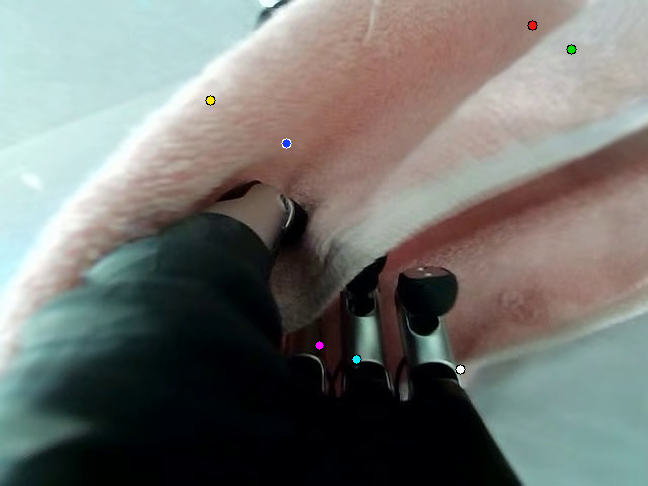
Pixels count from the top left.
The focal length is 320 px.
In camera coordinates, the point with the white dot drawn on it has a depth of 16 centimetres.
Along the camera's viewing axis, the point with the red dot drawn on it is 13 centimetres out.
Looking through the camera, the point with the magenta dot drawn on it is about 13 centimetres away.
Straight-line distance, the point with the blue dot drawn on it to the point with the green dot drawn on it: 13 centimetres.
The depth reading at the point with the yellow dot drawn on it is 10 centimetres.
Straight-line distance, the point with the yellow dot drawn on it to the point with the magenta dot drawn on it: 10 centimetres.
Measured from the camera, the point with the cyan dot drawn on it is 12 centimetres away.
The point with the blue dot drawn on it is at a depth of 12 centimetres.
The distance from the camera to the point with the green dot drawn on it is 13 centimetres.
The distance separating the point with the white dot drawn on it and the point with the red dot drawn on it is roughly 16 centimetres.
